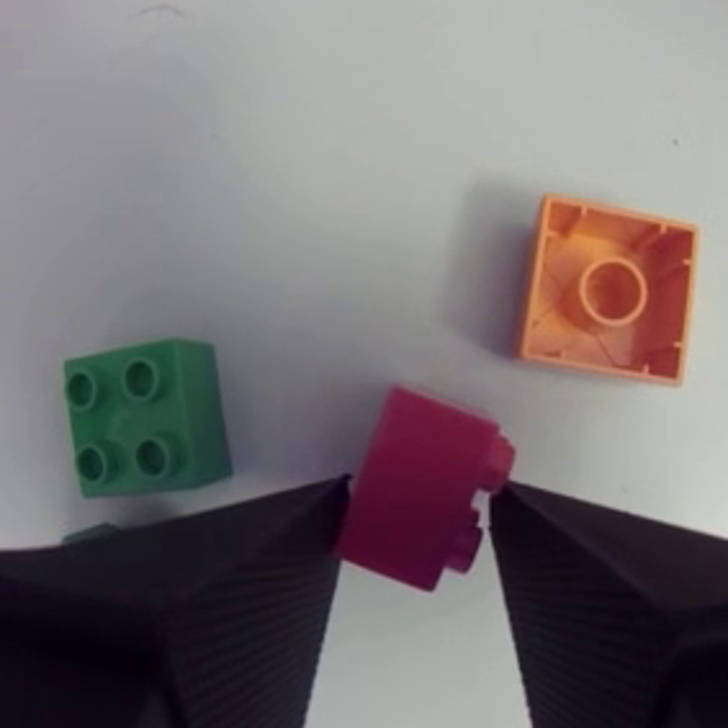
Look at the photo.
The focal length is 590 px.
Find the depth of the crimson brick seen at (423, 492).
Approx. 97 millimeters.
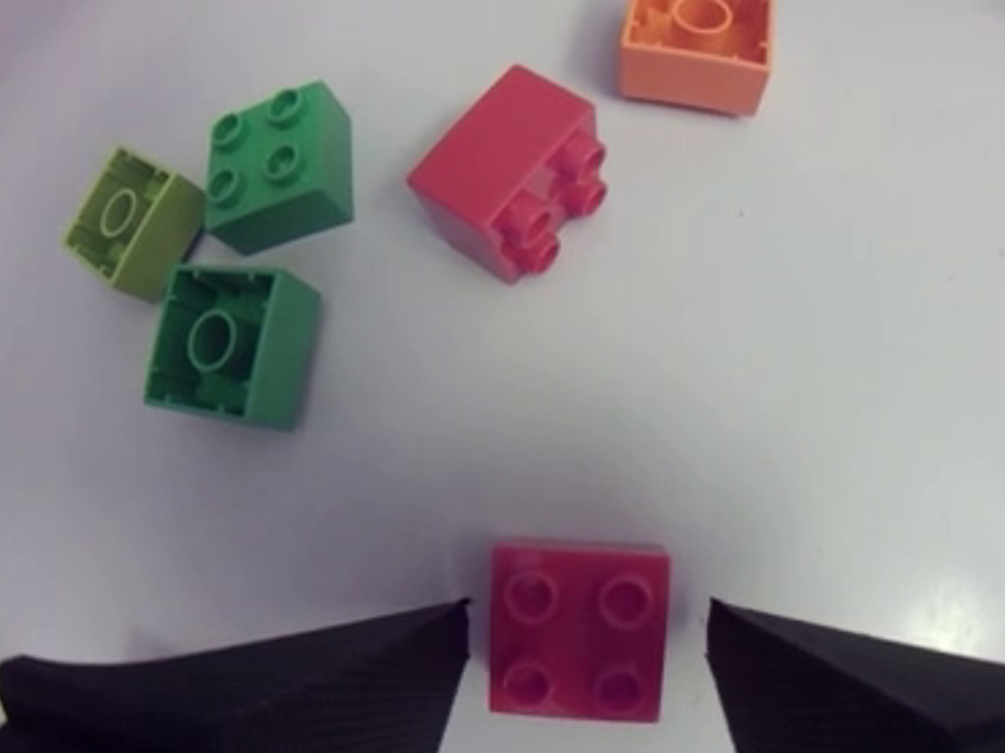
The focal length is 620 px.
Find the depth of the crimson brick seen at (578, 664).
Approx. 106 millimeters.
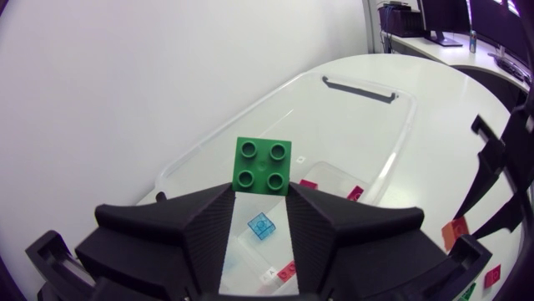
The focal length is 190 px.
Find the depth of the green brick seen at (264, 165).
Approx. 103 millimeters.
